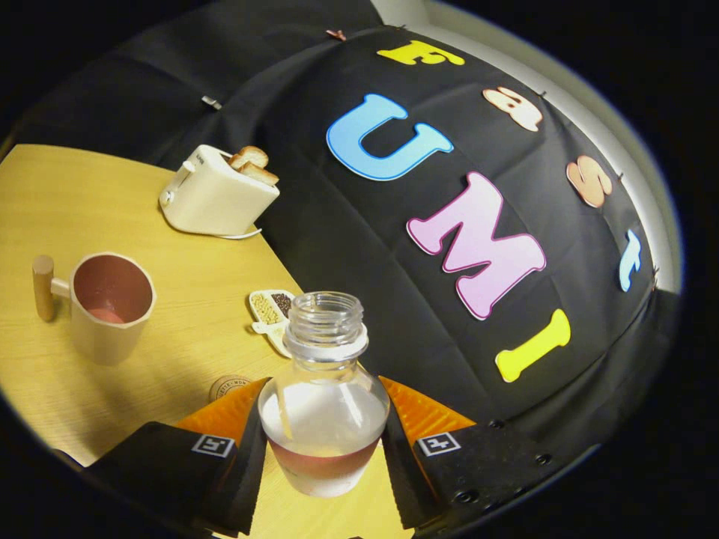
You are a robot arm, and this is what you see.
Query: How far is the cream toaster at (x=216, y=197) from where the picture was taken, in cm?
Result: ~36.5 cm
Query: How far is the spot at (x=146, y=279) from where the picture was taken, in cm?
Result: ~14.5 cm
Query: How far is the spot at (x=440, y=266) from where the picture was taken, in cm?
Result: ~61.0 cm
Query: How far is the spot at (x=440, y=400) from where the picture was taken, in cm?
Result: ~62.6 cm
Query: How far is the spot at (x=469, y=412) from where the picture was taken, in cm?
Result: ~61.7 cm
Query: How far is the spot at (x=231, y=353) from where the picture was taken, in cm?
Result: ~27.5 cm
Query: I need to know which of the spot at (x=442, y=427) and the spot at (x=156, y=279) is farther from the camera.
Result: the spot at (x=156, y=279)
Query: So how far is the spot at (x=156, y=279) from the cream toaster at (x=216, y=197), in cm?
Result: ~19.9 cm
